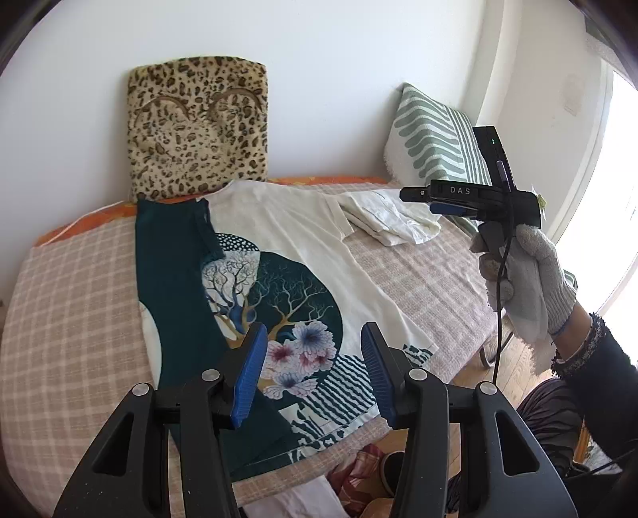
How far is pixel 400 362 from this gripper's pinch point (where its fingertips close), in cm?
5.7

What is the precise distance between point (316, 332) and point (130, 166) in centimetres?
56.4

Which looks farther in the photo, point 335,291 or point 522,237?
point 335,291

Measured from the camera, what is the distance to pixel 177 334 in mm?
270

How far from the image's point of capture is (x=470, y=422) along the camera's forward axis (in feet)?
0.184

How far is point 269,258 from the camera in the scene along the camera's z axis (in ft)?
1.344

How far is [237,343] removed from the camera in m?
0.282

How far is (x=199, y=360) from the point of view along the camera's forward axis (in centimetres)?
25.2

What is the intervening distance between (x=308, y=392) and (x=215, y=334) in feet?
0.443

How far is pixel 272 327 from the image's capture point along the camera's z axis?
1.014 ft

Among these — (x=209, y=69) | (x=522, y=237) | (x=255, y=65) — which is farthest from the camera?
(x=255, y=65)

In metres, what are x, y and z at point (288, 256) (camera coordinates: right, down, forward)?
(-0.046, -0.014, 0.421)

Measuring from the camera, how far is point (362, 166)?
0.907 metres

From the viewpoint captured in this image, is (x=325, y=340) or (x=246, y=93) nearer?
(x=325, y=340)

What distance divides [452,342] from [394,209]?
33.7 centimetres

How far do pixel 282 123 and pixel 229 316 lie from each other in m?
0.596

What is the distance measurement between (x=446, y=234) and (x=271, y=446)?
2.163 ft

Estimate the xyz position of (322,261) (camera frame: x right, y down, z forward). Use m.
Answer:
(0.014, -0.005, 0.427)

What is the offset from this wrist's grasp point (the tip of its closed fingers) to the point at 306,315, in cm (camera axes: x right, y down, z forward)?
(-1.1, 3.6, 20.3)

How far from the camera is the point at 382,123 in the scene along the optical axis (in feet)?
2.682

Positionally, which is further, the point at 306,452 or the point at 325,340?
the point at 325,340

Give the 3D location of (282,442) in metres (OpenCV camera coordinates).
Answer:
(-0.034, 0.182, 0.202)

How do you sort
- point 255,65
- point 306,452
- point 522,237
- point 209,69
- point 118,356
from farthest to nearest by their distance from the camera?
1. point 255,65
2. point 209,69
3. point 118,356
4. point 306,452
5. point 522,237

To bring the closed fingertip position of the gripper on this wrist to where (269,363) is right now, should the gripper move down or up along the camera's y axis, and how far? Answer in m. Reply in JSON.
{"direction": "down", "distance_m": 0.082}

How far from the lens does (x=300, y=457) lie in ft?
0.640

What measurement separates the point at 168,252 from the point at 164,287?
83 mm

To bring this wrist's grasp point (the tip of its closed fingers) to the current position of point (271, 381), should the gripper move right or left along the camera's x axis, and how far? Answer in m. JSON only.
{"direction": "left", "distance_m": 0.049}
